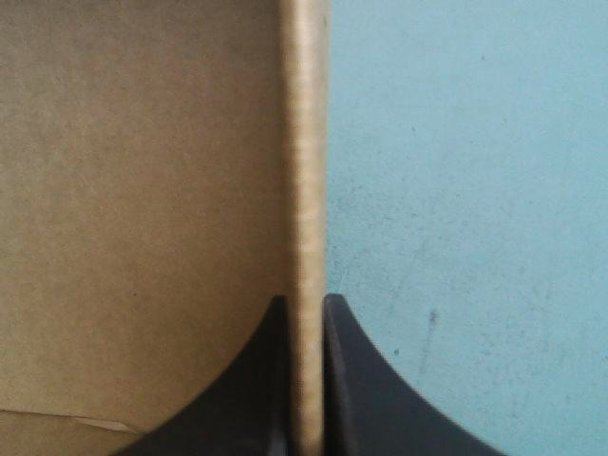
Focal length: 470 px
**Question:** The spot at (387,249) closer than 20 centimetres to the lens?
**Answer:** no

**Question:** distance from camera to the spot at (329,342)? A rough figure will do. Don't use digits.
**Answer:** nine centimetres

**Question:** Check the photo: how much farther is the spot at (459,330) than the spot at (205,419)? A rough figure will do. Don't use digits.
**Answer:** twenty-eight centimetres

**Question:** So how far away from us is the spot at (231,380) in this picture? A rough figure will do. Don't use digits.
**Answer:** eight centimetres

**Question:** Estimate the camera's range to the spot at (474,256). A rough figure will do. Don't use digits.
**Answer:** thirty-six centimetres

